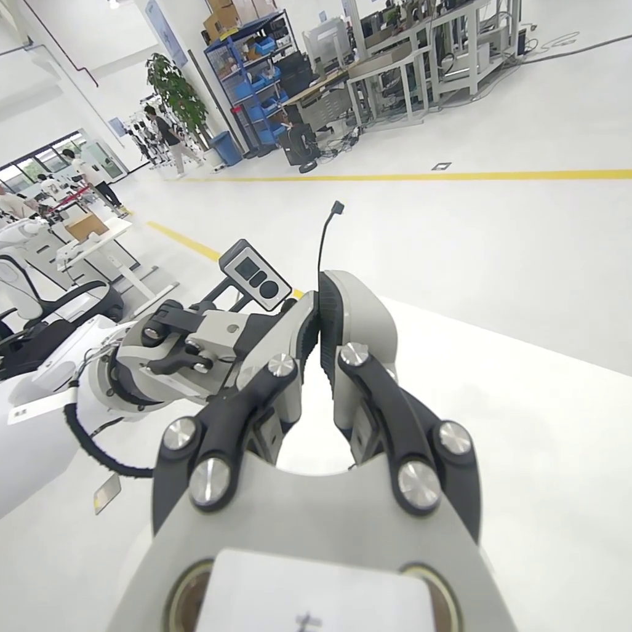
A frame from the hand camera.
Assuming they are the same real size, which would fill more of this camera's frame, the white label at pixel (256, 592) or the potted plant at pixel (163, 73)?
The white label
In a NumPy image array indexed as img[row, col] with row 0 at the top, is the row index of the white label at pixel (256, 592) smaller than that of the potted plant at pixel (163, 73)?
No
